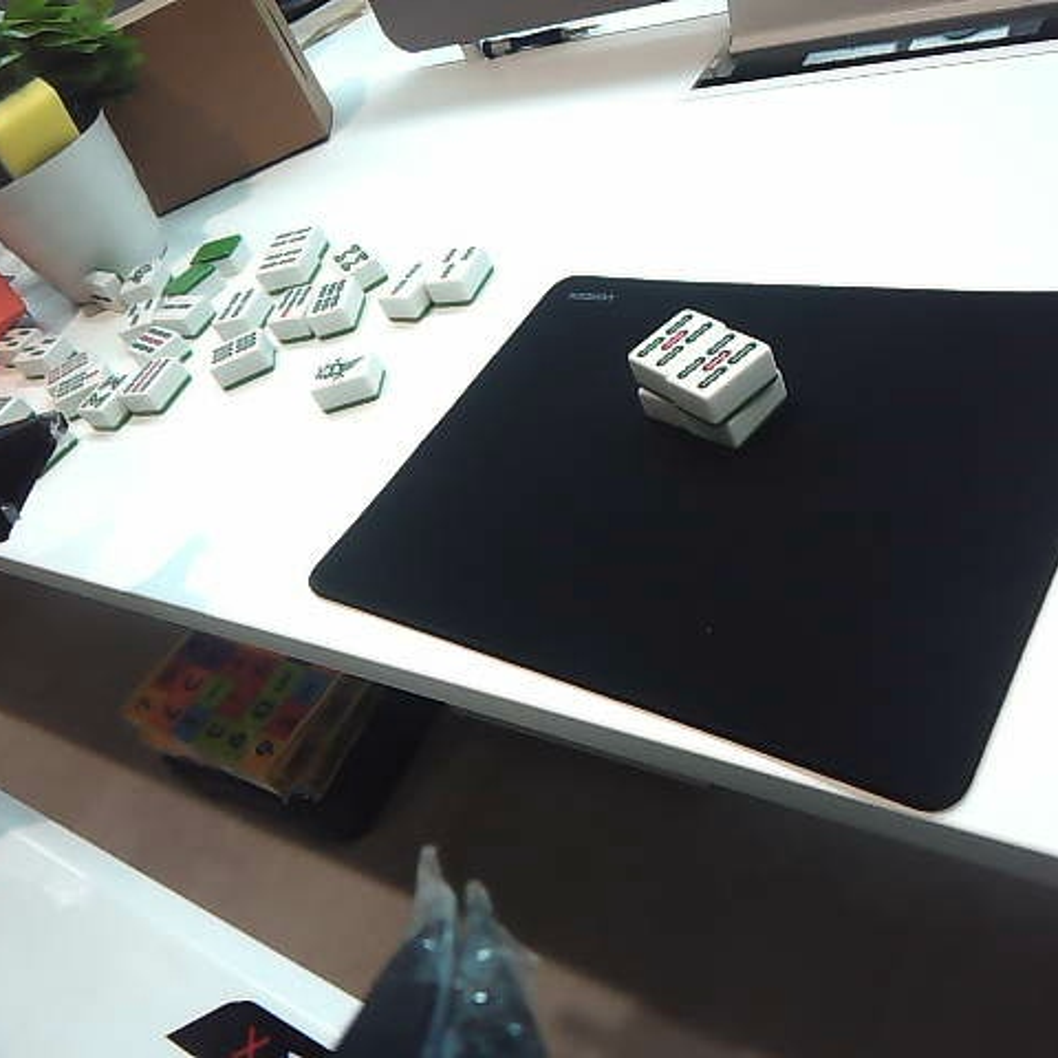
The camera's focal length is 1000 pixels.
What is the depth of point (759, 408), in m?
0.506
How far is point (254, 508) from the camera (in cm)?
64.3
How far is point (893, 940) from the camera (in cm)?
101.9
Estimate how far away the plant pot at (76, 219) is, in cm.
94.2
